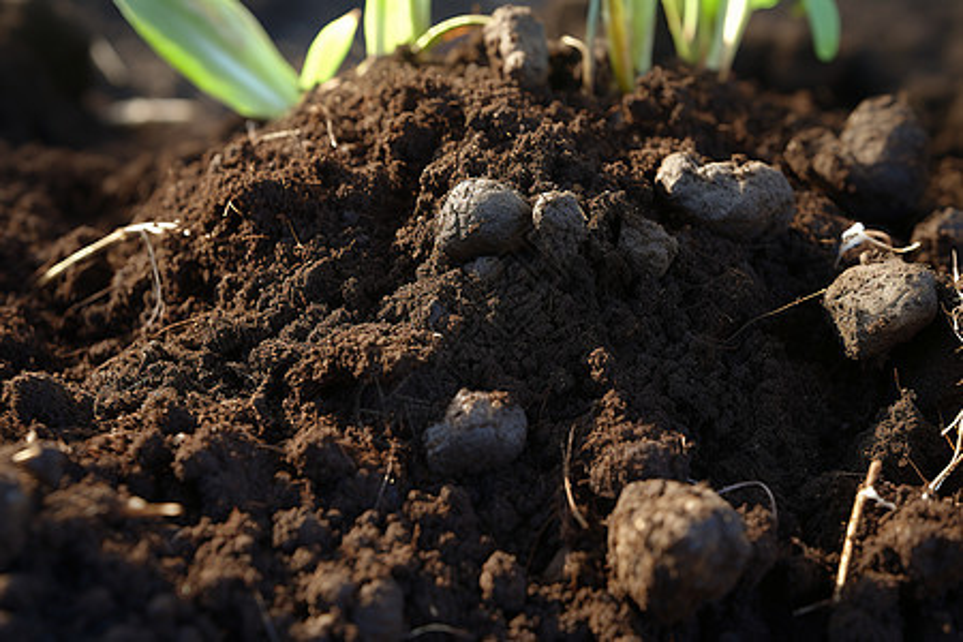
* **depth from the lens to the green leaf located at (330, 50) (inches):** 12
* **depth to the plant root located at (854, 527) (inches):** 8
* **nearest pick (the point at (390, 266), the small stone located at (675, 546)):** small stone located at (675, 546)
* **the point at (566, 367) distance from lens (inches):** 9
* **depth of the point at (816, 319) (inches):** 10
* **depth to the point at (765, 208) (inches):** 10
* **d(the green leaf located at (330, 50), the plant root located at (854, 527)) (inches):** 7
